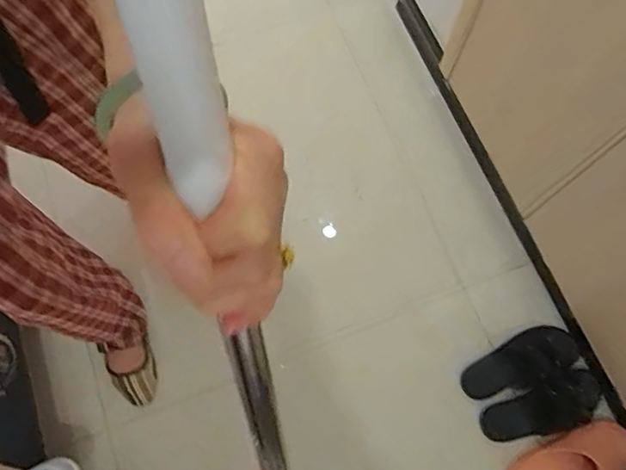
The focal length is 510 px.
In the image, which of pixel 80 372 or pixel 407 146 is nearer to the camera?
pixel 80 372

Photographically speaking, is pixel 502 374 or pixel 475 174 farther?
pixel 475 174

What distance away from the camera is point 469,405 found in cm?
100.8

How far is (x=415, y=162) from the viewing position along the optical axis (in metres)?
1.173

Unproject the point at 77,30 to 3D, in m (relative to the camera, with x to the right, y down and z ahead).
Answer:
(-0.282, -0.245, 0.608)

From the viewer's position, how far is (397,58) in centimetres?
127.8

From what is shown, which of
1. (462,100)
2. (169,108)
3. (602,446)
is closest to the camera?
(169,108)

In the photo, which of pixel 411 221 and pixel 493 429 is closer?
pixel 493 429

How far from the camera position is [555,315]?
1058 mm

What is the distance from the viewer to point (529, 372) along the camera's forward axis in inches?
39.77

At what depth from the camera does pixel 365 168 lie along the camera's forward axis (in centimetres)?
117.3

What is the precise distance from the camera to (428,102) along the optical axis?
4.076ft

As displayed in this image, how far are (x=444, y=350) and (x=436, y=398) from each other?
101mm

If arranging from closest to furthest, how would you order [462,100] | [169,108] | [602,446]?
[169,108] < [602,446] < [462,100]

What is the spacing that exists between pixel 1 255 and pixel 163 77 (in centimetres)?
47.8

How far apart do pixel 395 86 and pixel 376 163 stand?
21.9cm

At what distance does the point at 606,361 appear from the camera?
91.9cm

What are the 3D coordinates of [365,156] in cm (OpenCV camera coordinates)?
(12.3, -18.3, 117.8)

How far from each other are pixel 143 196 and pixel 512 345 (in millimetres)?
996

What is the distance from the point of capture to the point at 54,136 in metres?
0.731

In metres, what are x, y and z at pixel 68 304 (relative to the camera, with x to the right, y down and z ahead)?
(-0.325, 0.092, 0.673)

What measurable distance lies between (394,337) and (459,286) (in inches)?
7.40

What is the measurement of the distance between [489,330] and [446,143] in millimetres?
442
